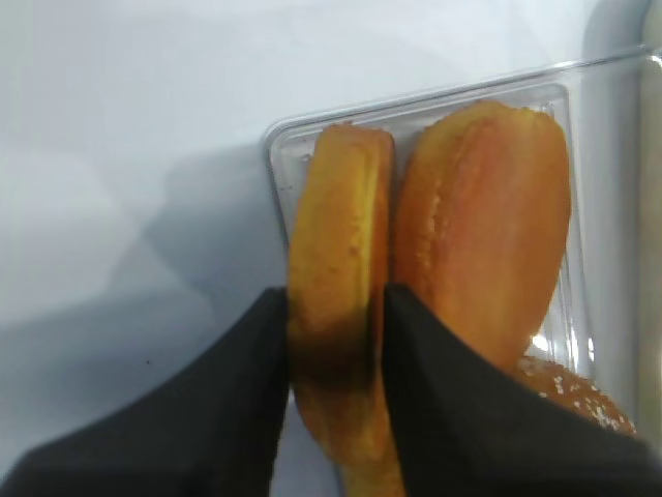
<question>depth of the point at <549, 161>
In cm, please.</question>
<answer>~15.9 cm.</answer>
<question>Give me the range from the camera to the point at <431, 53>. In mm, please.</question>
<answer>~194 mm.</answer>
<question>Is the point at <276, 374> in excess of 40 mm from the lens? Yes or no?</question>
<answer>Yes.</answer>
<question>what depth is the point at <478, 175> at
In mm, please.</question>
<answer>~133 mm.</answer>
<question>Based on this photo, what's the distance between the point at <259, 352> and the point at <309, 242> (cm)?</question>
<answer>~3.4 cm.</answer>
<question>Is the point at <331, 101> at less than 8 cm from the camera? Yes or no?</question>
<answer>No.</answer>
